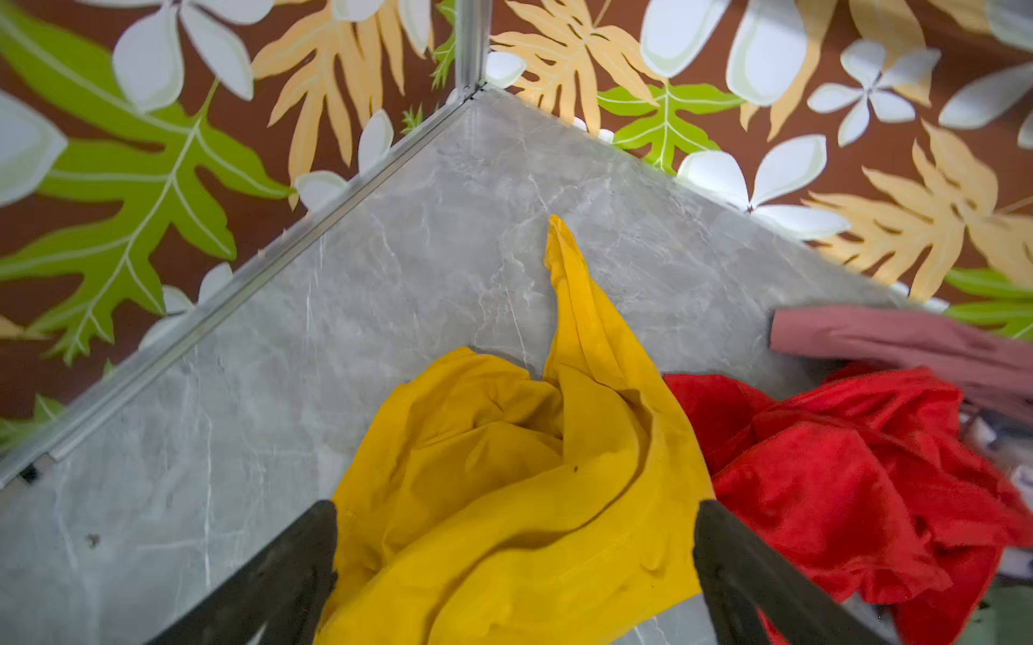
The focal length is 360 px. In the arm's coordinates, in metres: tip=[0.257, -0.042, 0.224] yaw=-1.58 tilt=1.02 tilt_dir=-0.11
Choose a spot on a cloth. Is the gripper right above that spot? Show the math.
Cloth: at (518, 498)
Spot straight below the gripper: (478, 540)
Offset right in the image ~ 0.019 m
Offset up in the image ~ 0.017 m
Image right, in the arm's axes = (cos(yaw), sin(yaw)) = (cos(-1.58), sin(-1.58)) = (-0.009, -1.000)
Image up, in the arm's axes = (-sin(yaw), cos(yaw)) = (1.000, -0.009)
Move = offset right * image right + offset up * image up = 0.019 * (-0.009, -1.000) + 0.017 * (1.000, -0.009) = (0.017, -0.019) m
Goal = tip + move = (0.257, -0.042) + (0.017, -0.019) = (0.274, -0.061) m
Length of the move = sqrt(0.017**2 + (-0.019)**2) = 0.025 m
Lined up (within 0.02 m)? 0.025 >= 0.02, so no
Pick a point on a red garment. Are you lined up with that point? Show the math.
Red garment: at (844, 468)
Spot straight below the gripper: (478, 540)
Offset right in the image ~ 0.233 m
Offset up in the image ~ 0.036 m
Image right, in the arm's axes = (cos(yaw), sin(yaw)) = (cos(-1.58), sin(-1.58)) = (-0.009, -1.000)
Image up, in the arm's axes = (-sin(yaw), cos(yaw)) = (1.000, -0.009)
Move = offset right * image right + offset up * image up = 0.233 * (-0.009, -1.000) + 0.036 * (1.000, -0.009) = (0.034, -0.233) m
Goal = tip + move = (0.257, -0.042) + (0.034, -0.233) = (0.291, -0.275) m
Length of the move = sqrt(0.034**2 + (-0.233)**2) = 0.235 m
Lined up (within 0.02 m)? 0.235 >= 0.02, so no
